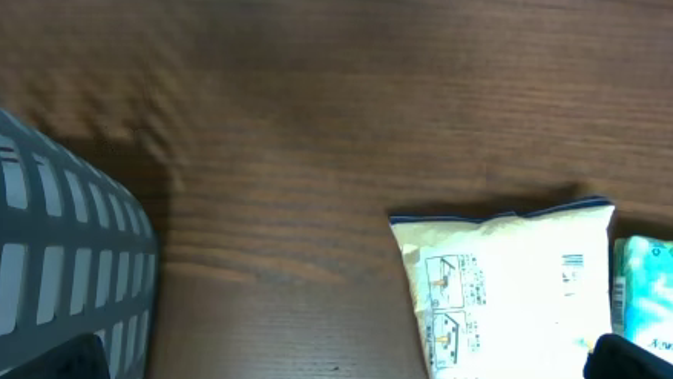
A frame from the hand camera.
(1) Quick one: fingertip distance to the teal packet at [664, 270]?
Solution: 28 centimetres away.
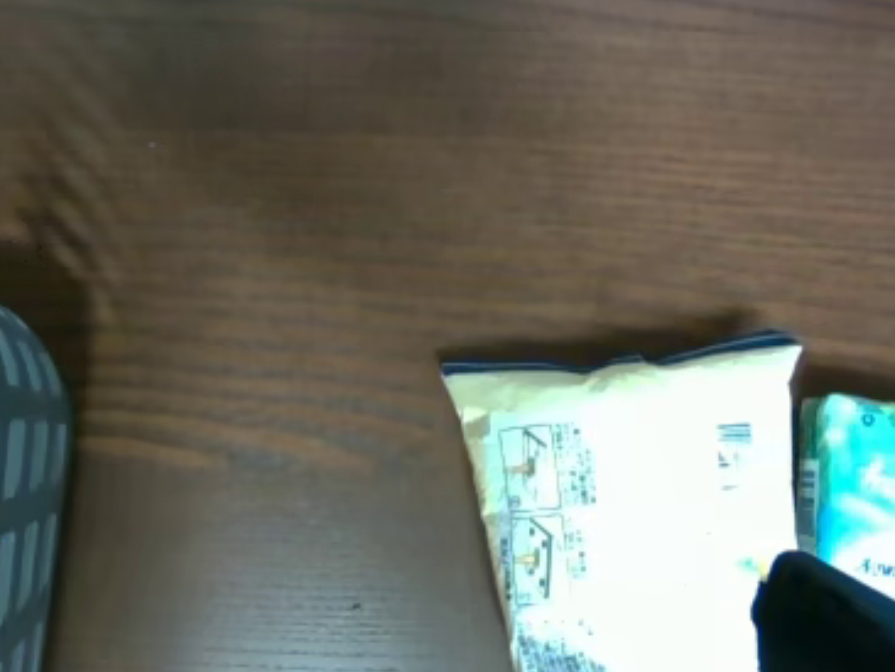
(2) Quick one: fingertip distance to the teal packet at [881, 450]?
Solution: 28 centimetres away.
